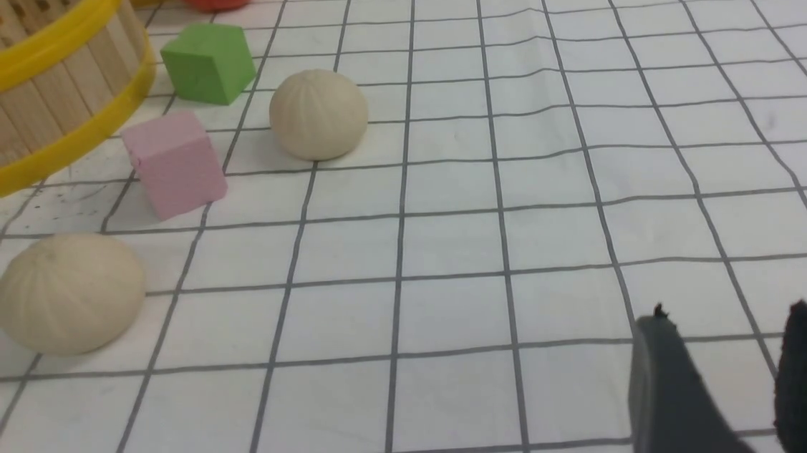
Is it the pink cube located at 167,142 or the green cube located at 208,60 that's farther from the camera? Answer: The green cube lies farther out.
How much distance lies between the pink cube located at 167,142 and the basket located at 77,65, point to point? Answer: Somewhere around 9.1 centimeters.
What's the minimum gripper opening that fits around the green cube located at 208,60? Answer: Somewhere near 4.8 centimeters.
